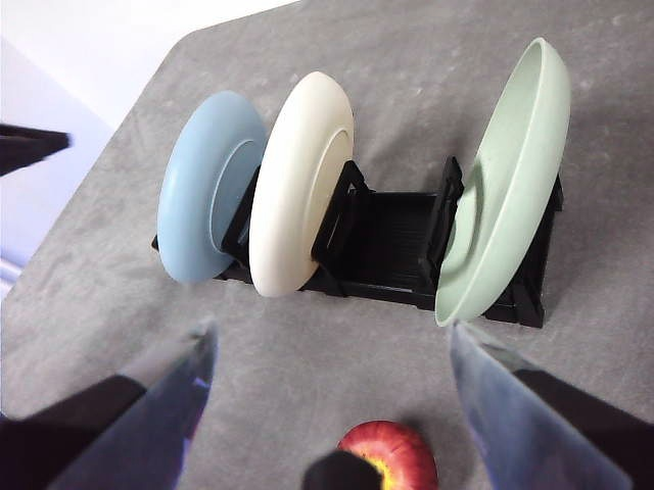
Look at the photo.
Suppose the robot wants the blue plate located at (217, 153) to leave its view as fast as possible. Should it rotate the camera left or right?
Right.
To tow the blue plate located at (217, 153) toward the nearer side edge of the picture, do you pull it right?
No.
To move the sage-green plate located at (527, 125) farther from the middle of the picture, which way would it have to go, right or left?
Right.
